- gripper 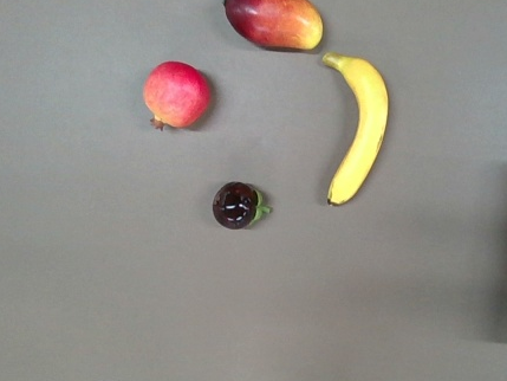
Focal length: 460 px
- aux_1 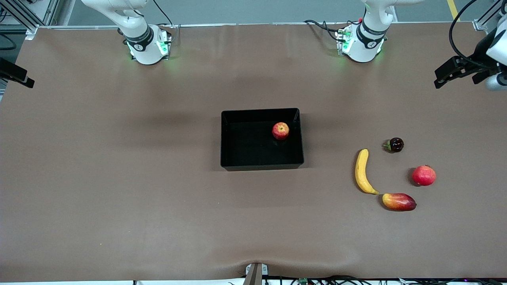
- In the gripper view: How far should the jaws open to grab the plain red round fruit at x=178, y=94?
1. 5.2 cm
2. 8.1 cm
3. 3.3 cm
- 2. 8.1 cm
